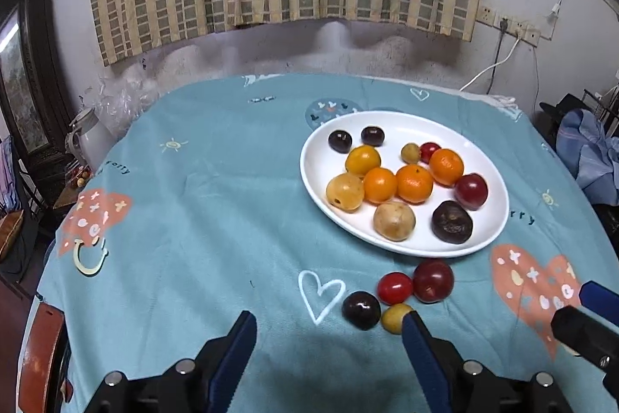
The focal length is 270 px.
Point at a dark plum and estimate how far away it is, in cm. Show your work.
Location: (362, 310)
Edge pixels: (345, 298), (379, 321)
Size in pixels = √((379 - 345)² + (321 - 298)²) = 41 px
Real size ≈ 3.3 cm
Depth = focal length × real size / size in pixels = 270 × 3.3 / 41 = 21.7 cm
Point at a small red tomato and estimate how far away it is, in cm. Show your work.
Location: (394, 287)
Edge pixels: (377, 293), (412, 282)
Size in pixels = √((412 - 377)² + (293 - 282)²) = 37 px
Real size ≈ 3.1 cm
Depth = focal length × real size / size in pixels = 270 × 3.1 / 37 = 22.6 cm
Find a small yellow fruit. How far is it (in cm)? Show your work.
Location: (393, 317)
Edge pixels: (387, 331), (402, 303)
Size in pixels = √((402 - 387)² + (331 - 303)²) = 32 px
Real size ≈ 2.5 cm
Depth = focal length × real size / size in pixels = 270 × 2.5 / 32 = 21.1 cm
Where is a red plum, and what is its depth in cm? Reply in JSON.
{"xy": [433, 280], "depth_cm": 20.8}
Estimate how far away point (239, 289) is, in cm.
22.8
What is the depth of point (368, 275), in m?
0.24
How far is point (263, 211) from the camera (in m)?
0.28
